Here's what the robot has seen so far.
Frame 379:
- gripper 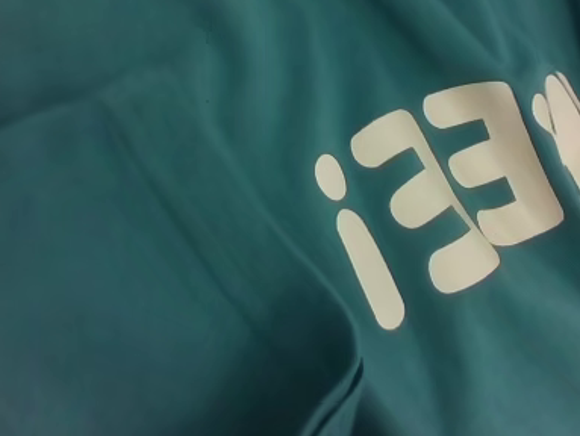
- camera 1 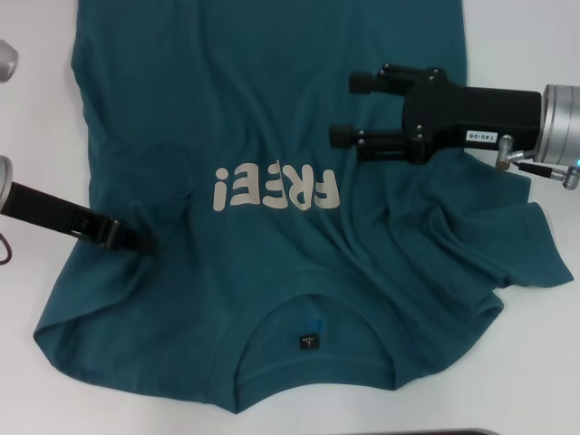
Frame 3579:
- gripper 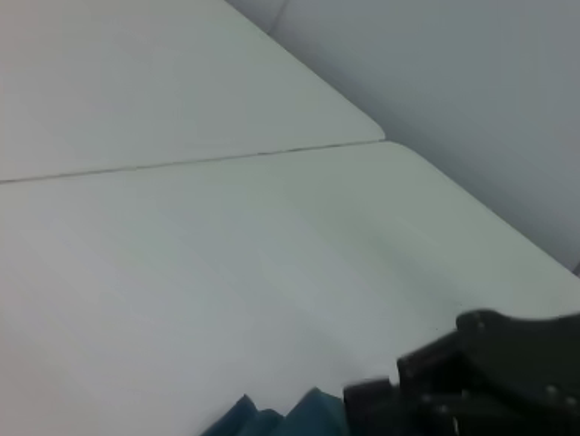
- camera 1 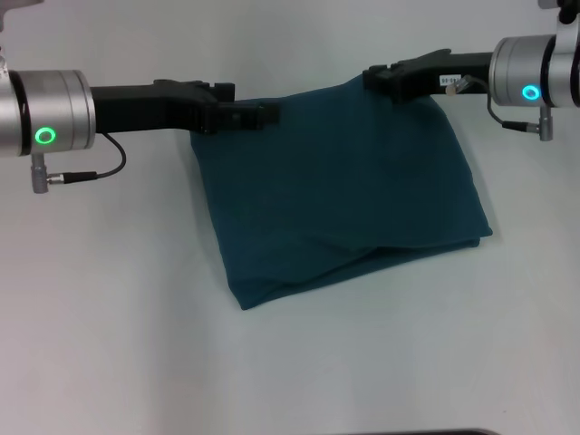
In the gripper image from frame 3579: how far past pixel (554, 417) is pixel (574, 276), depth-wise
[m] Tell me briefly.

Roughly 0.410m.

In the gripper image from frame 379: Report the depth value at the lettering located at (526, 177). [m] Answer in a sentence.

I'd estimate 0.299m.

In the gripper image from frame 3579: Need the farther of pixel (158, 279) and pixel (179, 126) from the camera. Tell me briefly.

Looks like pixel (179, 126).

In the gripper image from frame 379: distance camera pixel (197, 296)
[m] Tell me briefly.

0.220m from the camera.

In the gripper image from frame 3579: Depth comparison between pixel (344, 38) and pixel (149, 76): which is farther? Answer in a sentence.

Pixel (344, 38) is deeper.

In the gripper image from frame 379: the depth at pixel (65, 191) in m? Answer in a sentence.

It's 0.208m away.

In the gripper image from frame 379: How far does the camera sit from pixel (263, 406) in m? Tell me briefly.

Roughly 0.220m.

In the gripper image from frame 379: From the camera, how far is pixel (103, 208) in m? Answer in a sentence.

That's 0.213m.

